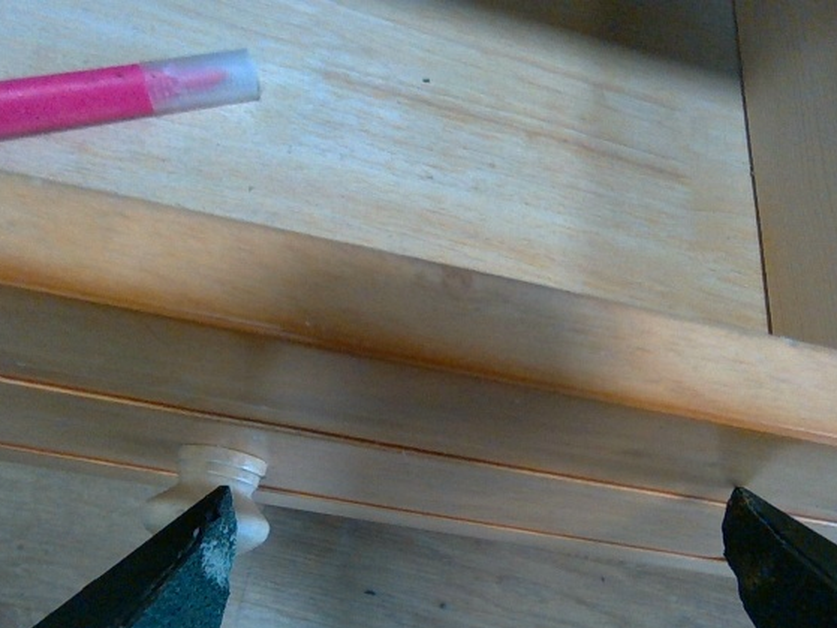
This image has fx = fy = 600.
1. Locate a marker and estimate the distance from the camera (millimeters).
(84,101), 177 mm
